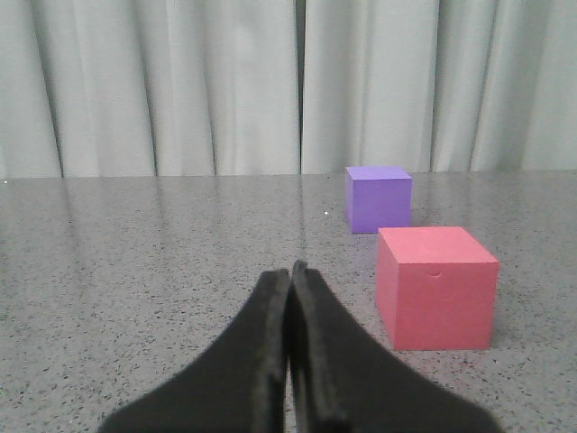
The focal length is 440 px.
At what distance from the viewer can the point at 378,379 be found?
6.8 centimetres

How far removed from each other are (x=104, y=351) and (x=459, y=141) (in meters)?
0.612

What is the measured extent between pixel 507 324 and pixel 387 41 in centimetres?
48.7

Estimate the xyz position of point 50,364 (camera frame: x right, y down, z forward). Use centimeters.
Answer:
(-14.7, 10.3, 27.4)

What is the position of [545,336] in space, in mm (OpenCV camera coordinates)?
(166, 90, 289)

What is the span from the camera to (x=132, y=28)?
672mm

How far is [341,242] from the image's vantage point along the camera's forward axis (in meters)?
0.449

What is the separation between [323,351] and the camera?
77 mm

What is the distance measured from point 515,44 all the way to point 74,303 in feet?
2.229

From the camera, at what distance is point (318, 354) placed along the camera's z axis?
0.250ft

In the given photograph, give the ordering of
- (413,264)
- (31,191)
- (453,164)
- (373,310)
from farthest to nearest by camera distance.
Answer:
(453,164) → (31,191) → (373,310) → (413,264)

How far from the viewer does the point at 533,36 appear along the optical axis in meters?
0.676

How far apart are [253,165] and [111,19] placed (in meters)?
0.303

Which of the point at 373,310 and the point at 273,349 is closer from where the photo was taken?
the point at 273,349

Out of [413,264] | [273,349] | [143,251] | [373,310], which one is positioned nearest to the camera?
[273,349]

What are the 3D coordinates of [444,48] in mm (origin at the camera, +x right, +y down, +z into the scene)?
(240, -229, 688)

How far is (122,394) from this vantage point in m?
0.248

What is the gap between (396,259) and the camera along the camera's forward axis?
26.8 centimetres

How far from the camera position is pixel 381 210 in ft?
1.515

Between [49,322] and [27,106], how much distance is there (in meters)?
0.501

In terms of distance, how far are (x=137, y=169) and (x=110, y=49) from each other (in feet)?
0.620

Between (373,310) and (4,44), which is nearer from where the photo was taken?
(373,310)

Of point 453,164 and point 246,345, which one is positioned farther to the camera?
point 453,164
